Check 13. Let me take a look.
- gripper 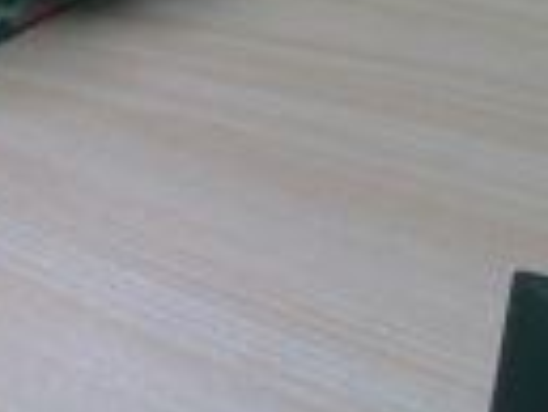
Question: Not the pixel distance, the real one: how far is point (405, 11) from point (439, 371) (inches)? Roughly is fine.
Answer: 4 in

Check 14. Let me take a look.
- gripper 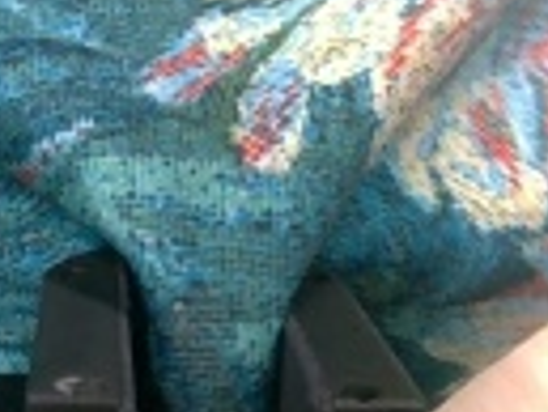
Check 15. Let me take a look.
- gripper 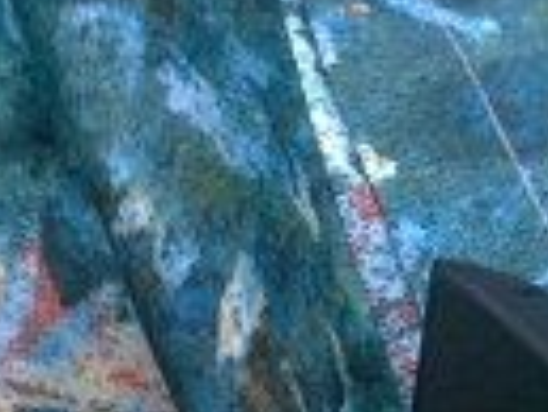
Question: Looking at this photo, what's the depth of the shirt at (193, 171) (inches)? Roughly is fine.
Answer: 5 in

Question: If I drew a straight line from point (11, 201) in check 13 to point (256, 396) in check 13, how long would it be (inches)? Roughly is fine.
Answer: 3 in

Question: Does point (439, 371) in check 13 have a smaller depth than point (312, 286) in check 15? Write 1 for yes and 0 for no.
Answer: 0

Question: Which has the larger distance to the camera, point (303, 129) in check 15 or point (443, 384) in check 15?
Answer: point (303, 129) in check 15

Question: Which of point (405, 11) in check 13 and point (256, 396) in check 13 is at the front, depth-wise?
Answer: point (256, 396) in check 13

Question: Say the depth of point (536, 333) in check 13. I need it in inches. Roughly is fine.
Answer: 4 in

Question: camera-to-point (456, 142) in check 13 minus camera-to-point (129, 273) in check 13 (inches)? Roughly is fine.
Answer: 1 in

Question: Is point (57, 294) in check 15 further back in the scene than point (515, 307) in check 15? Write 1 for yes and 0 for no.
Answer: 1

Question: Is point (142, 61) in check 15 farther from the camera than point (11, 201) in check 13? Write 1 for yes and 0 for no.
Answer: 0

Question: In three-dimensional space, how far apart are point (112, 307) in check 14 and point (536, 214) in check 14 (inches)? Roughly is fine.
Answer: 2 in

